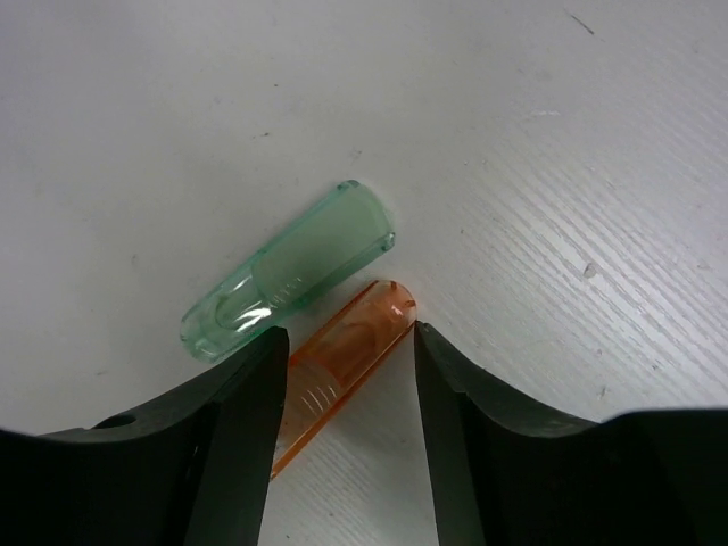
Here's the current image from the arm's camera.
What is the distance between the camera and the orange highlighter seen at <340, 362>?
About 14.5 centimetres.
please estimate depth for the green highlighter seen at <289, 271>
Roughly 14.6 centimetres from the viewpoint.
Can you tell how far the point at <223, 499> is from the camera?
8.3 centimetres, roughly.
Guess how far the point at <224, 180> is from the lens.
I'd say 16.0 centimetres.
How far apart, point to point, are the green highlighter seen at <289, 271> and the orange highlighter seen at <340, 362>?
Around 3.4 centimetres.
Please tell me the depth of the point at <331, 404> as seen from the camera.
Close to 14.8 centimetres.
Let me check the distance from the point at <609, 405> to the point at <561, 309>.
Estimated: 3.5 centimetres.
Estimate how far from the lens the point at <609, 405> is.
It's 14.6 centimetres away.
